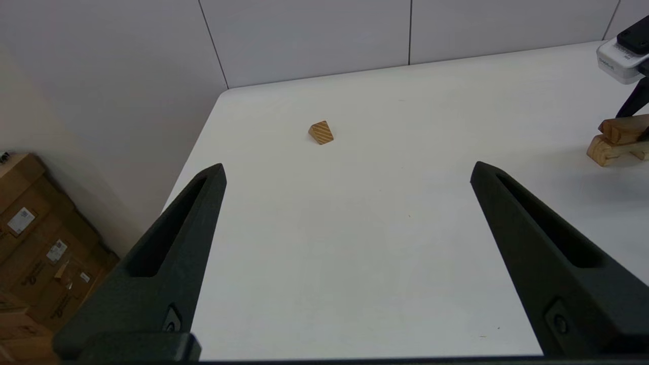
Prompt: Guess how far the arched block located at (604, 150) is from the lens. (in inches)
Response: 15.6 inches

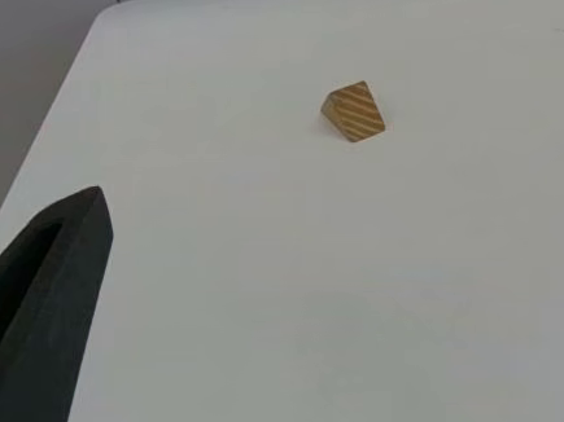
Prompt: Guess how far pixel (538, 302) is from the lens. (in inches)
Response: 15.2 inches

